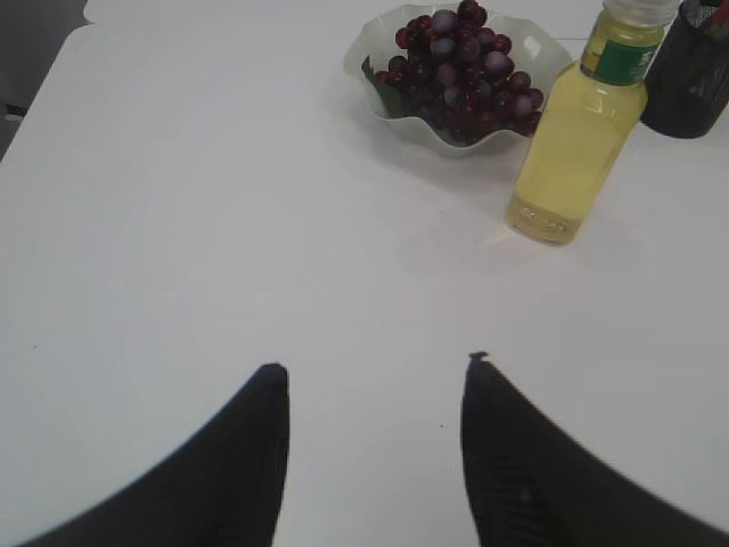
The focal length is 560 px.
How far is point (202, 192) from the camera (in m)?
0.47
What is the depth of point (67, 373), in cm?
36.0
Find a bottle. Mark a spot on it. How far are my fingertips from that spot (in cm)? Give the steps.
Where the fingertips would meet: pixel (375, 403), depth ~ 12.0 cm
Bottle: pixel (598, 97), depth ~ 35.1 cm
Forward = object depth - fingertip depth = 35.1 - 12.0 = 23.1 cm
Right of the fingertips ~ 14.3 cm
Down from the fingertips ~ -13.0 cm
Total distance = sqrt(forward**2 + right**2 + down**2) = sqrt(23.1**2 + 14.3**2 + (-13.0)**2) = 30.1 cm
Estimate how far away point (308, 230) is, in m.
0.45
